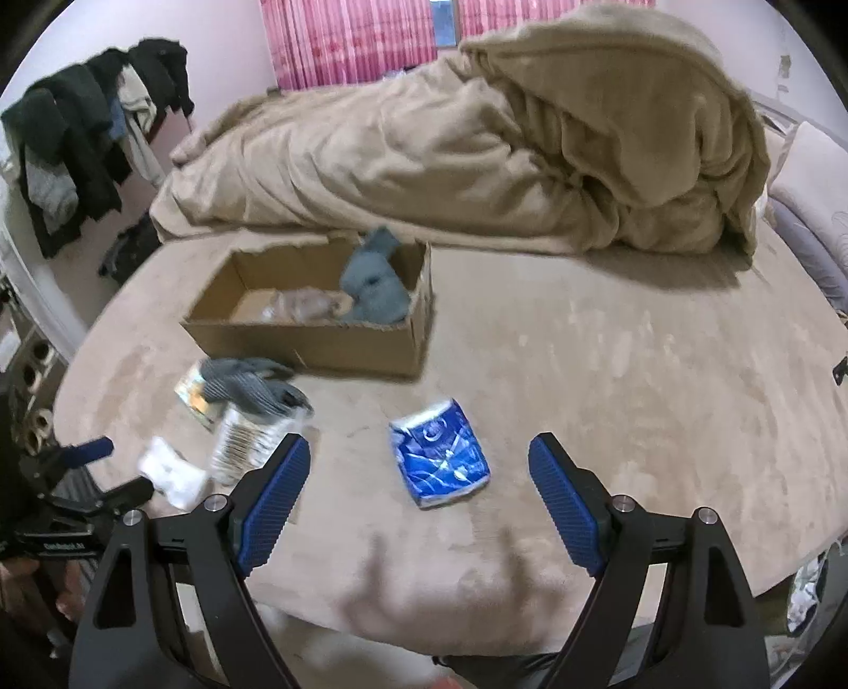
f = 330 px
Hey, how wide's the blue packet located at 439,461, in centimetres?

Approximately 6.1 cm.

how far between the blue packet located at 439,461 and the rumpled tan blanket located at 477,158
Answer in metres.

0.340 m or so.

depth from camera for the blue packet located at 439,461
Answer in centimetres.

22.4 cm.

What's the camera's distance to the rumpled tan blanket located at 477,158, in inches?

13.7 in from the camera.

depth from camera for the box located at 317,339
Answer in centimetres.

26.6 cm, roughly.

